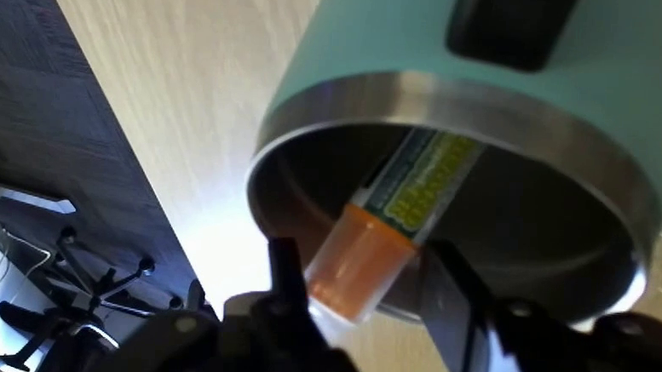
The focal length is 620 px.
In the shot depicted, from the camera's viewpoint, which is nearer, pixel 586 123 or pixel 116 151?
pixel 586 123

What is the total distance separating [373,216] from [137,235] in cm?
240.1

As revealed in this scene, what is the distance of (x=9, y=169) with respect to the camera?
2.270 metres

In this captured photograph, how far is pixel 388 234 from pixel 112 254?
2716 millimetres

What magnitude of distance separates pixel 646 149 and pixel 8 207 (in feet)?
9.340

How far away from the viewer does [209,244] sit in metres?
0.464

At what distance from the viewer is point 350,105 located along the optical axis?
123mm

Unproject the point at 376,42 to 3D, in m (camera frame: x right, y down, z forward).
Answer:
(0.009, -0.028, 0.127)

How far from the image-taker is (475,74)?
0.387 ft

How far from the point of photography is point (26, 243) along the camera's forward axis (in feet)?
9.468

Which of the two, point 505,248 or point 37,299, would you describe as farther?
point 37,299

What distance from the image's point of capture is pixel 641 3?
0.144 metres

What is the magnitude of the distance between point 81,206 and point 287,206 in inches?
93.83

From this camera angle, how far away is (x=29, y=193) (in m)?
2.340

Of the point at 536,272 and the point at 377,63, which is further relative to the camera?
the point at 536,272

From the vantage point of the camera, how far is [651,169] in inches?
5.10

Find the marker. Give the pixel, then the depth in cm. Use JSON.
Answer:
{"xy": [359, 270], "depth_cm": 16.1}

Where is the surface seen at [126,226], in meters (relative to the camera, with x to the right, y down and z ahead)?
(-0.804, 0.161, 2.378)
